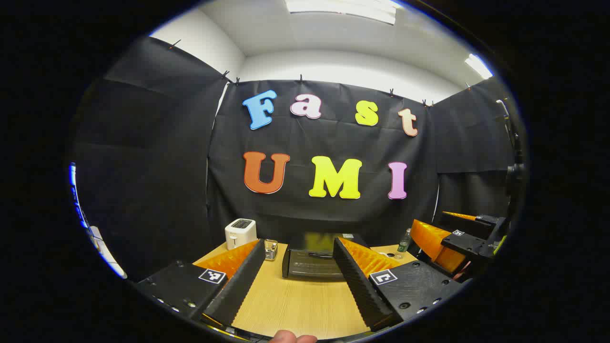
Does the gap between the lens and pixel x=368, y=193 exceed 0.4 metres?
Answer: Yep
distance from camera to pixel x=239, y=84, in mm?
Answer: Approx. 948 millimetres
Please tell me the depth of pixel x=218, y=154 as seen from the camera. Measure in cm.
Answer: Approx. 88 centimetres
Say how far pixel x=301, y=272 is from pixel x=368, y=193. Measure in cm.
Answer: Approx. 67 centimetres
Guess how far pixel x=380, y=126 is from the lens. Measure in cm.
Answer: Approx. 95 centimetres
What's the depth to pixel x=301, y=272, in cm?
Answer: Approx. 44 centimetres
